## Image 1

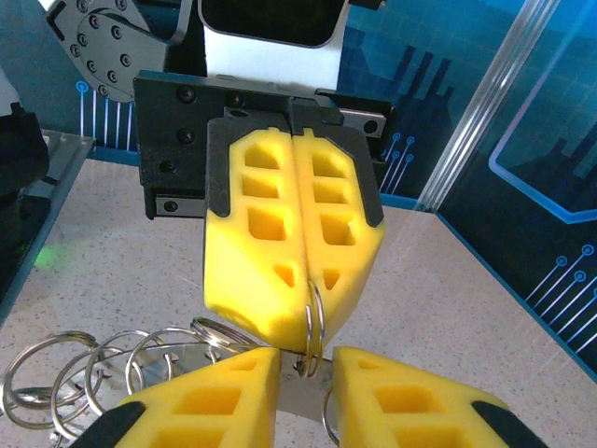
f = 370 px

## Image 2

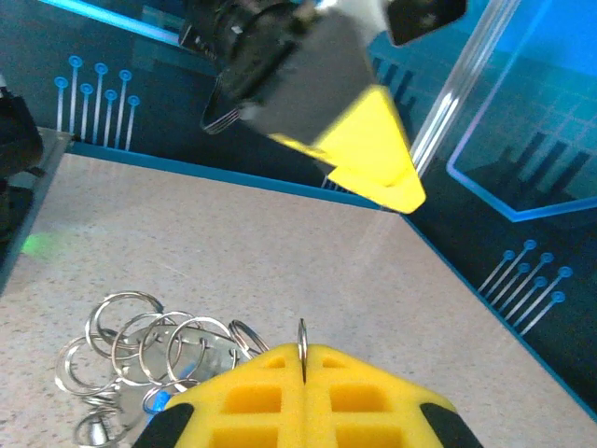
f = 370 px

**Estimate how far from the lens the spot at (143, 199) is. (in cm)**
55.2 cm

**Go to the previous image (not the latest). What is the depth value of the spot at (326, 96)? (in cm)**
14.6 cm

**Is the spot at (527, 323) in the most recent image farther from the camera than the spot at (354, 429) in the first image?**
Yes

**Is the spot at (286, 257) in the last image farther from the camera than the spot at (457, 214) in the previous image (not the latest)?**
No

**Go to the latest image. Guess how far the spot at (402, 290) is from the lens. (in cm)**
60.2 cm

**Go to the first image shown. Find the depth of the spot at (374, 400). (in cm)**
6.4 cm

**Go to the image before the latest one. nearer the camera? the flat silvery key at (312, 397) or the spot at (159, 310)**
The flat silvery key at (312, 397)

